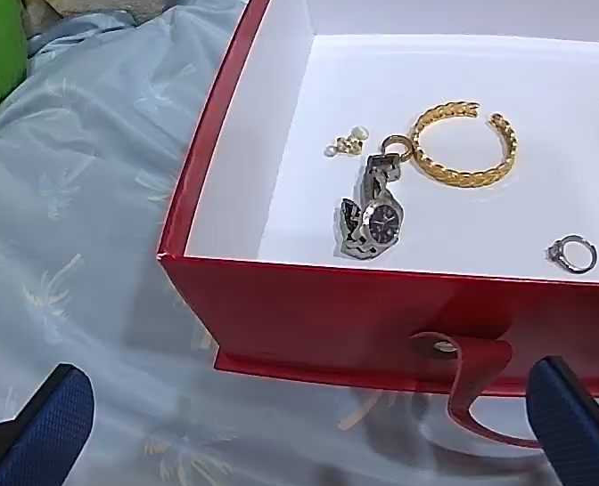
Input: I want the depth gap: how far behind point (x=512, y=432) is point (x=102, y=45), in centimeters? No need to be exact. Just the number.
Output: 17
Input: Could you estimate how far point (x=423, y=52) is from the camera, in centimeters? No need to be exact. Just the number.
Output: 34
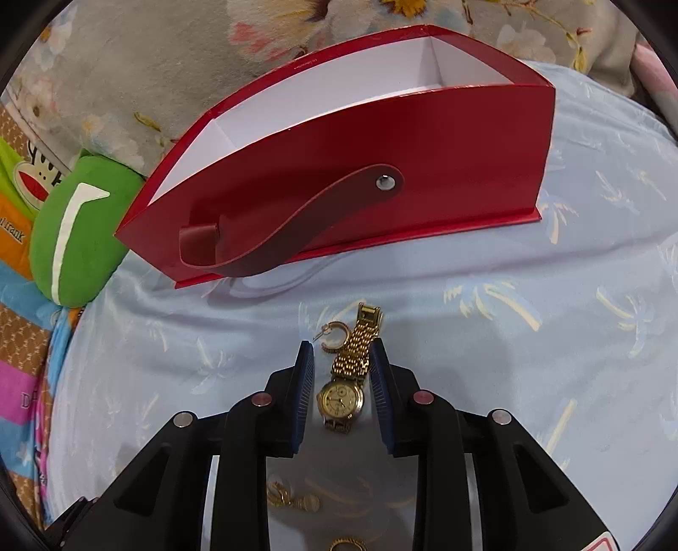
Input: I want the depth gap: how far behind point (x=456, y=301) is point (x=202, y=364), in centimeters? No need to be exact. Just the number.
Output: 4
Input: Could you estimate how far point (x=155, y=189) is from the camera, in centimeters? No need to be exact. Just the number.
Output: 21
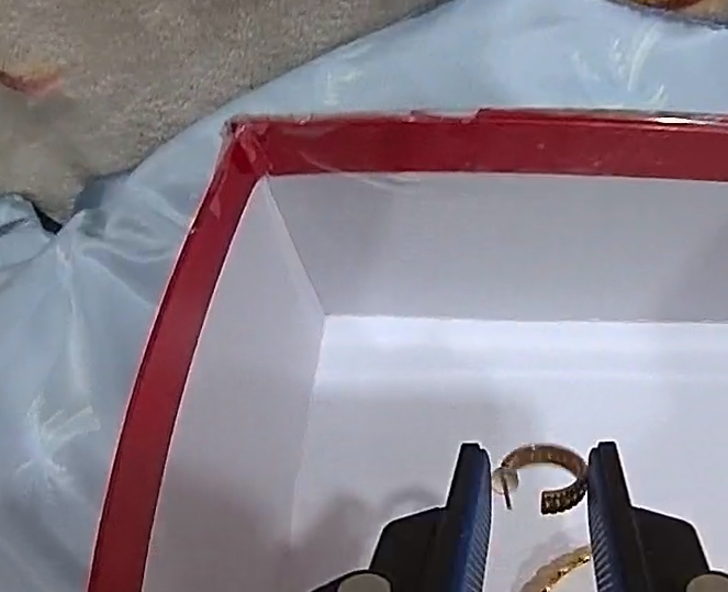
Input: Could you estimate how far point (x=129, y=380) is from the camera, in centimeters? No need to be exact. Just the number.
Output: 23
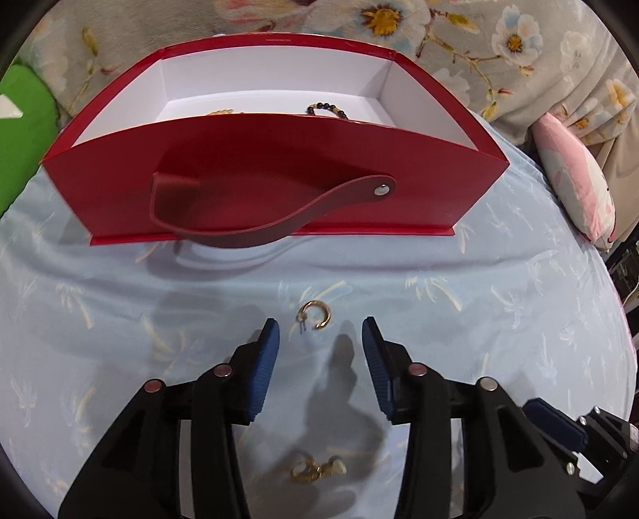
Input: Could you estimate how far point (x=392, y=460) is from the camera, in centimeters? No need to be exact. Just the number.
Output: 10
